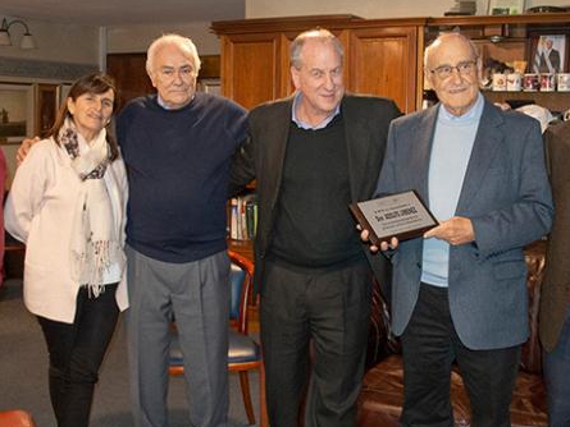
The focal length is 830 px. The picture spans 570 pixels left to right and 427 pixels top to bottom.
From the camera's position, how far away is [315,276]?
8.51ft

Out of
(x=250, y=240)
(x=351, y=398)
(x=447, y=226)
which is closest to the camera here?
(x=447, y=226)

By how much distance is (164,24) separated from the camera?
29.8 feet

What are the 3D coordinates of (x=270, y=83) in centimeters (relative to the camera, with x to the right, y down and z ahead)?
(-9, -85, 540)

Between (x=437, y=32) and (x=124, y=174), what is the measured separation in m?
2.73

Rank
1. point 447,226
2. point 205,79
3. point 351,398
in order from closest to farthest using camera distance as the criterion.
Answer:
point 447,226 < point 351,398 < point 205,79

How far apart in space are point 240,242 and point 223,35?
1.38m

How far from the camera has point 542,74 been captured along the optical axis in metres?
4.87

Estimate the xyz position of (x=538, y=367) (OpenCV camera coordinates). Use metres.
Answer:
(0.99, 0.60, 3.24)

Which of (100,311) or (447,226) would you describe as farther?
(100,311)

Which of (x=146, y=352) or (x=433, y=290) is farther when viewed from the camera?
(x=146, y=352)

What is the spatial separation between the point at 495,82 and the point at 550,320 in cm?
295

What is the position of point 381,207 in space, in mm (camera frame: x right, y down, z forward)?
(272, -16, 2350)

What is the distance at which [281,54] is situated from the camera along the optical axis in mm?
5323

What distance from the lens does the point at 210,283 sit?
288 cm

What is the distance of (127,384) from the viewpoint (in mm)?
4472

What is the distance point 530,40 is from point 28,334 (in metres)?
3.72

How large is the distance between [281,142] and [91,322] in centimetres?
93

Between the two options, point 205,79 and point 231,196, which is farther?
point 205,79

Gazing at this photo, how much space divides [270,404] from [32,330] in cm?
332

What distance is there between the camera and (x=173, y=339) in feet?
11.4

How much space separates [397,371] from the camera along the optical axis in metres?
3.17

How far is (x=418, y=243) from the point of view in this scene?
2.41m
